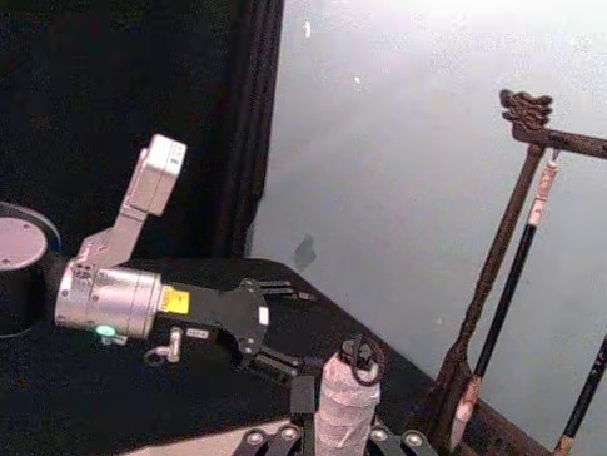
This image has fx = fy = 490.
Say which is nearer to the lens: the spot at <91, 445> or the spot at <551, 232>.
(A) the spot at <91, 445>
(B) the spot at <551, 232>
A
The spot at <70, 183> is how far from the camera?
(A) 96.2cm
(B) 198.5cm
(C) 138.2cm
A
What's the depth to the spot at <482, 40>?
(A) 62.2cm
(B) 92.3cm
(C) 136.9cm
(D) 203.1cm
A
